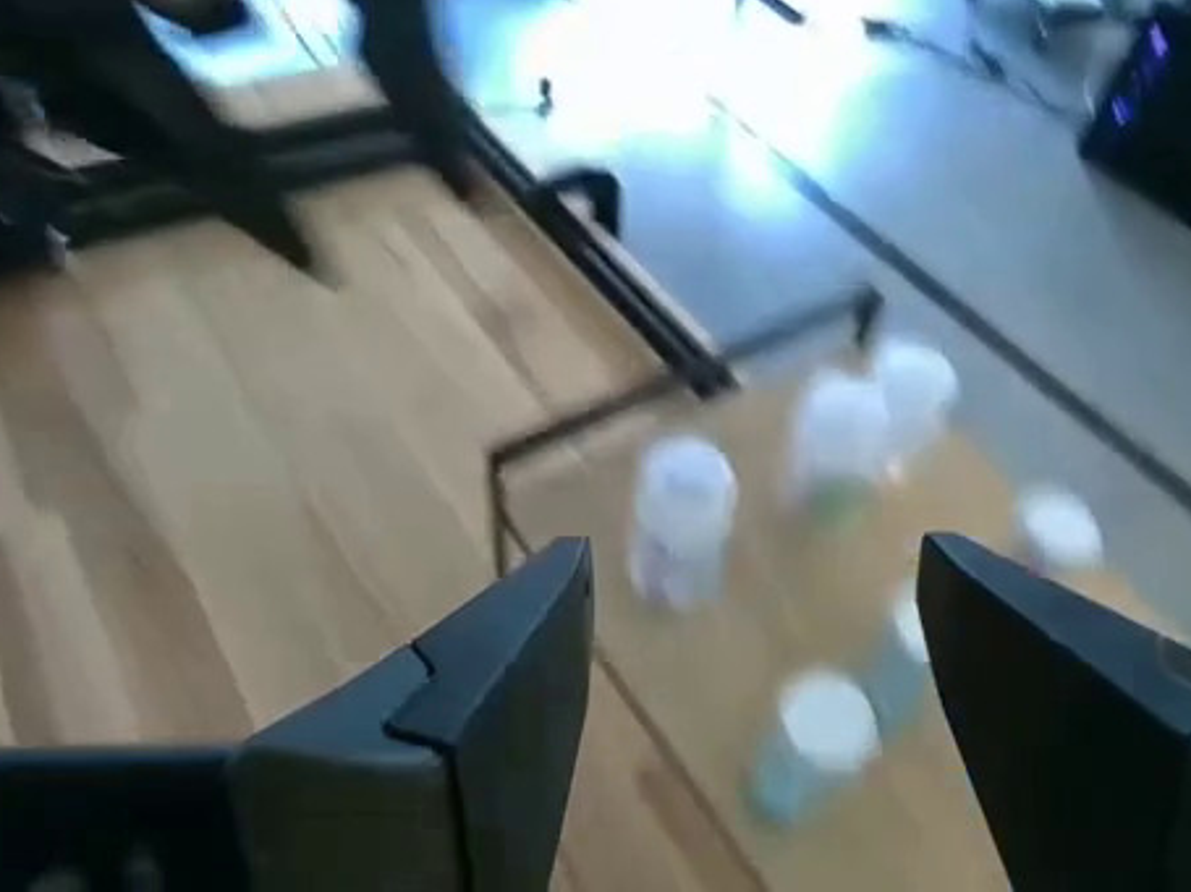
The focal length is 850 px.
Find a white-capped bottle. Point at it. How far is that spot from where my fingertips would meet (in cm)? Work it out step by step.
Where the fingertips would meet: at (772, 565), depth ≈ 10.9 cm
White-capped bottle: at (687, 482), depth ≈ 28.1 cm
Forward = object depth − fingertip depth = 28.1 − 10.9 = 17.2 cm
Right of the fingertips ≈ -1.1 cm
Down from the fingertips ≈ 0.2 cm
Straight-line distance = √(forward² + right² + down²) = √(17.2² + (-1.1)² + 0.2²) = 17.2 cm
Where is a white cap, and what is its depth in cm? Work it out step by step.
Pixel: (825, 712)
Opposite edges: (804, 672), (854, 770)
Span in pixels = √((854 − 804)² + (770 − 672)²) = 110 px
True span ≈ 2.8 cm
Distance = focal length × true span ÷ span in pixels = 850 × 2.8 ÷ 110 = 21.6 cm
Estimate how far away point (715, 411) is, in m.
0.383
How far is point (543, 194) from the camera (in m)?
0.677
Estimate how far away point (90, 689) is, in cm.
40.3
